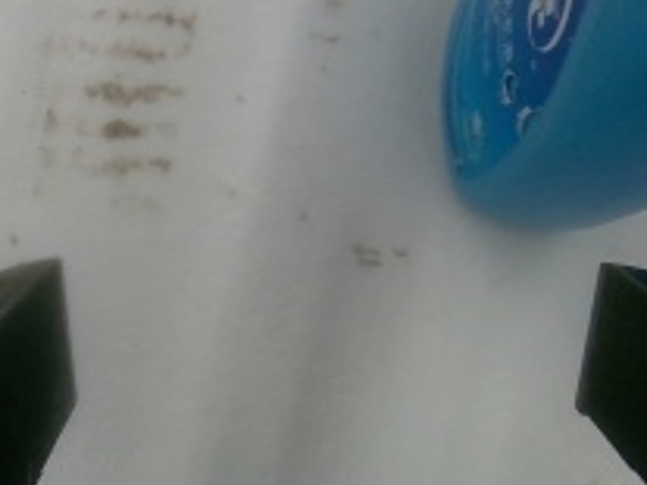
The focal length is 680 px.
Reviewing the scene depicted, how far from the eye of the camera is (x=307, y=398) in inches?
7.58

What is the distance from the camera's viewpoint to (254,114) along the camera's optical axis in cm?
20.0

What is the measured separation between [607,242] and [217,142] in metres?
0.117

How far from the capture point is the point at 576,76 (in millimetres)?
121

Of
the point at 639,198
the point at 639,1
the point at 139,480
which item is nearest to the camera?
the point at 639,1

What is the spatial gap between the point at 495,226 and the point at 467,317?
0.027 m

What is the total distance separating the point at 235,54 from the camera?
0.201 m

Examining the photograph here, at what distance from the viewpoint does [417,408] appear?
19.5 centimetres

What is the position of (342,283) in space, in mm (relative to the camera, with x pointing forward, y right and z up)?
(197, 5, -12)

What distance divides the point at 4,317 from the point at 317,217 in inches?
4.91

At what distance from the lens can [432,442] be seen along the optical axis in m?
0.194

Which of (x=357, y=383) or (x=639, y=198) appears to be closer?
(x=639, y=198)

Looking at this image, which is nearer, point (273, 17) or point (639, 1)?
point (639, 1)

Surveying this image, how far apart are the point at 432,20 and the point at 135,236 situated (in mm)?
108

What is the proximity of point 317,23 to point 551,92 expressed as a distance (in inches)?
3.71

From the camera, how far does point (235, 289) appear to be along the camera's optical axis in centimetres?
19.4

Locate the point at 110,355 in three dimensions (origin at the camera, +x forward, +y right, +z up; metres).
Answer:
(0.190, -0.061, -0.032)

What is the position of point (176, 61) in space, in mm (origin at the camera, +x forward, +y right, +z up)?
(200, -44, 53)

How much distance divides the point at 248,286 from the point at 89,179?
0.056m

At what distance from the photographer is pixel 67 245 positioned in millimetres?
192

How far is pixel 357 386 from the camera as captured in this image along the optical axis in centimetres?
19.4

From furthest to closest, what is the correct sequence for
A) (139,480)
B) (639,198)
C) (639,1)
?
(139,480) > (639,198) > (639,1)
